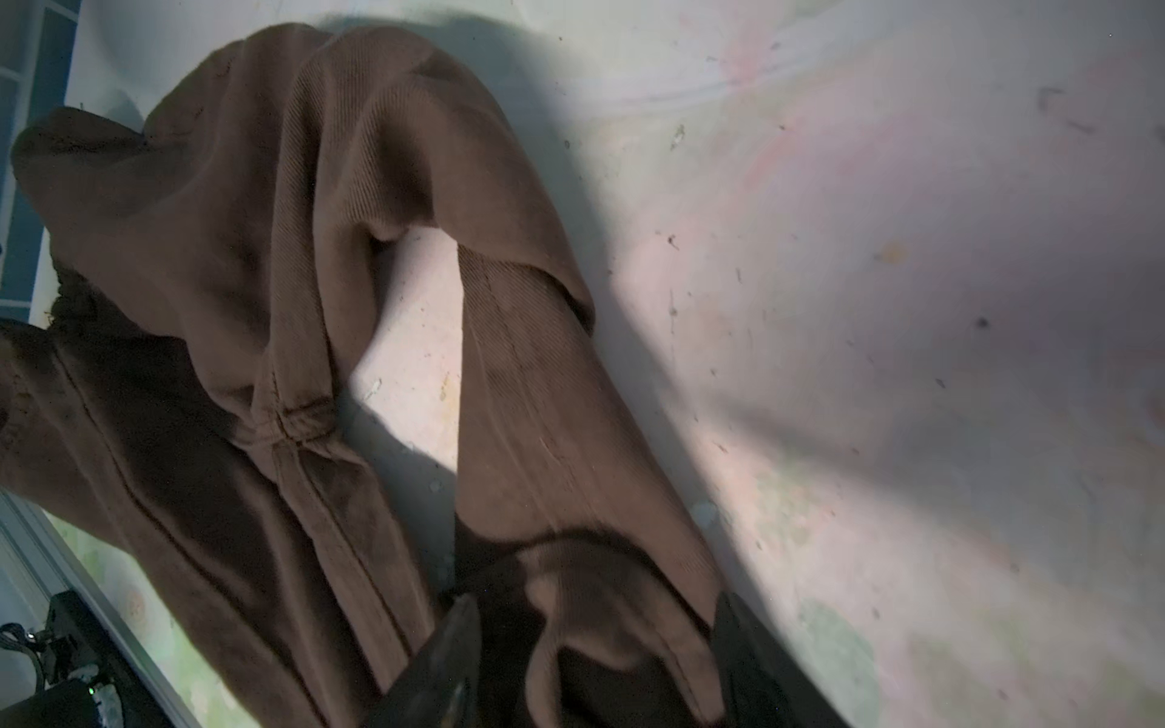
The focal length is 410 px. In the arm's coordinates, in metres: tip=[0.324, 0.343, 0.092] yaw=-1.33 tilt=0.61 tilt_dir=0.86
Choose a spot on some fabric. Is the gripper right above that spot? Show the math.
Fabric: at (220, 221)
Going straight down, the gripper lands at: (644, 525)
Gap right in the image ≈ -0.202 m
Gap up in the image ≈ 0.122 m
Image right, in the arm's axes = (cos(yaw), sin(yaw)) = (cos(-1.33), sin(-1.33)) = (0.238, -0.971)
Image up, in the arm's axes = (-sin(yaw), cos(yaw)) = (0.971, 0.238)
Move = gap right · image right + gap up · image up = -0.202 · (0.238, -0.971) + 0.122 · (0.971, 0.238) = (0.070, 0.225) m
Goal = tip + move = (0.324, 0.343) + (0.070, 0.225) = (0.394, 0.568) m
Length of the move = √(0.070² + 0.225²) = 0.236 m
Lined up (within 0.02 m)? 0.236 ≥ 0.02, so no
